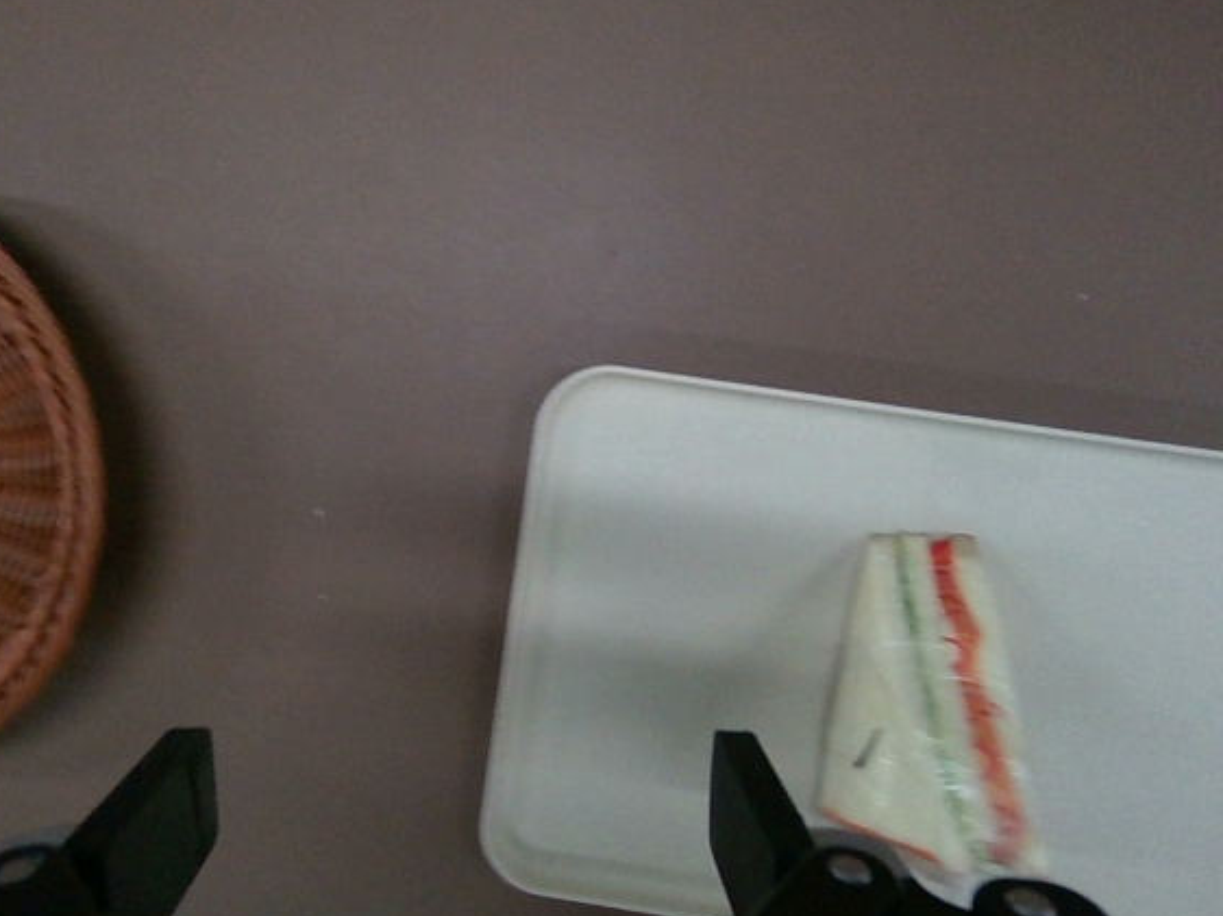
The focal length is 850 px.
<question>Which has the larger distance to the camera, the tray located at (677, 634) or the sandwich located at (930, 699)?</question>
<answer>The tray</answer>
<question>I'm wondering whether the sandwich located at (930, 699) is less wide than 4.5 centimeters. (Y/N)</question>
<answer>N</answer>
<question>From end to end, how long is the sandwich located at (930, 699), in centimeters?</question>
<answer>About 14.3 centimeters</answer>
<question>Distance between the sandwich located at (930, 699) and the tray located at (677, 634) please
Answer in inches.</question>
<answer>About 4.5 inches</answer>
